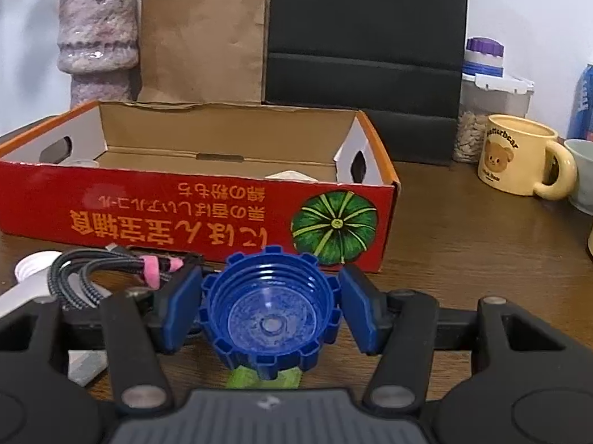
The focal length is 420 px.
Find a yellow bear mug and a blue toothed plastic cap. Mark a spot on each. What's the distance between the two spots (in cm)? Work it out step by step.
Yellow bear mug: pixel (520, 151), depth ≈ 42.5 cm
Blue toothed plastic cap: pixel (270, 310), depth ≈ 13.6 cm
Gap across the image ≈ 29.4 cm
Depth gap = 42.5 − 13.6 = 28.9 cm
Total distance = √(gap across the image² + depth gap²) = √(29.4² + 28.9²) = 41.2 cm
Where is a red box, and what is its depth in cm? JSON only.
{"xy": [179, 180], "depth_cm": 27.8}
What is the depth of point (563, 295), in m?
0.26
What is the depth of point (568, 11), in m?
0.52
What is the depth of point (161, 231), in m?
0.30
